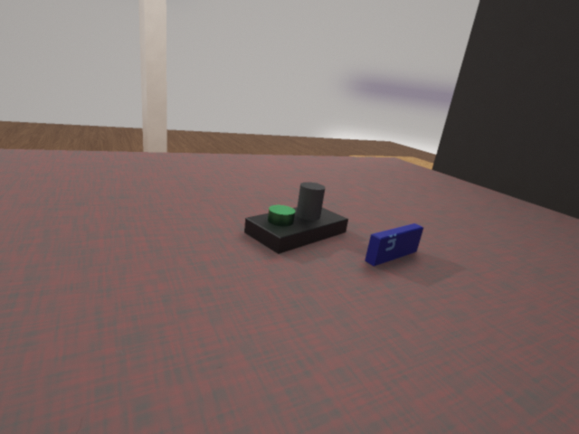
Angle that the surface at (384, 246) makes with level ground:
89°
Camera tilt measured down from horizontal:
21°
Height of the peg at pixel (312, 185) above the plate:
1 inch
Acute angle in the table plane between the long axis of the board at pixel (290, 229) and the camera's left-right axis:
43°
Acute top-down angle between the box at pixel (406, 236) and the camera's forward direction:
50°
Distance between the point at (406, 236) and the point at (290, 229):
3 inches
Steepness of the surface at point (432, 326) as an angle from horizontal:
0°
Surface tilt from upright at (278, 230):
87°
